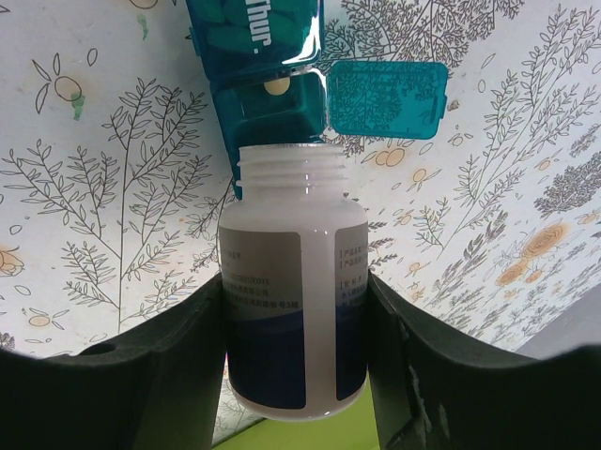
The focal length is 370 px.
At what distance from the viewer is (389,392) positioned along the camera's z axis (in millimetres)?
99

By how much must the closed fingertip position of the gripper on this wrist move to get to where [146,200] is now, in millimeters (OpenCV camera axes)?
(-67, -32, 15)

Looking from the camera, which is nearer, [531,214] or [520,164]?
[520,164]

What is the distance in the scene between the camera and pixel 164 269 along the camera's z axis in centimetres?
19.6

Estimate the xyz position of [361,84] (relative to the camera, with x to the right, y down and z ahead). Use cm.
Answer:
(2.0, -4.9, 12.5)

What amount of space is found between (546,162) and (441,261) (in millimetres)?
95

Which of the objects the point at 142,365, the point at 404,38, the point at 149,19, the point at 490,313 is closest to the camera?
the point at 142,365

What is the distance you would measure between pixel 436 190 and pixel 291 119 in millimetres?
120

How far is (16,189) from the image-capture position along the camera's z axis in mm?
142

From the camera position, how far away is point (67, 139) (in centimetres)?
13.6

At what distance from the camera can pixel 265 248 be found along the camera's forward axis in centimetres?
10.6

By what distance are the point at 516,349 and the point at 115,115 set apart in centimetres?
54.7

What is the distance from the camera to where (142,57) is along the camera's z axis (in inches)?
4.93

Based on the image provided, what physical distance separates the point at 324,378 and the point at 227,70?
0.10 metres

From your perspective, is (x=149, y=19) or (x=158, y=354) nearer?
(x=158, y=354)

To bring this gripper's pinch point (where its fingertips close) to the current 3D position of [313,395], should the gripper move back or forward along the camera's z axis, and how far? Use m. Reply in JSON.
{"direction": "back", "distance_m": 0.035}

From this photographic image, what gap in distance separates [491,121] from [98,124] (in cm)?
18.8

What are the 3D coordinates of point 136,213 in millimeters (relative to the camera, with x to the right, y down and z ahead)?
(-75, -7, 167)

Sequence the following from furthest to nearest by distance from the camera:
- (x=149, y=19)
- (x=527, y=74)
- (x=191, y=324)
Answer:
(x=527, y=74) > (x=149, y=19) > (x=191, y=324)

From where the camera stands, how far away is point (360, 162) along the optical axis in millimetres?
187

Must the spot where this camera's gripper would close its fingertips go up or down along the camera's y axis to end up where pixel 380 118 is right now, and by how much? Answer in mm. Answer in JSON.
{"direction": "up", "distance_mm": 59}

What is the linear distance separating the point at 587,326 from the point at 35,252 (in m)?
0.57

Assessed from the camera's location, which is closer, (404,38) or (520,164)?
(404,38)

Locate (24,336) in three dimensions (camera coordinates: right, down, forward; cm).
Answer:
(-14.9, 5.8, 19.7)

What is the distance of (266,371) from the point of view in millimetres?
114

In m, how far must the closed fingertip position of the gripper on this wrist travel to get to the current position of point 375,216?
0.09

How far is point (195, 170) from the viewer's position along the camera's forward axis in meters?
0.16
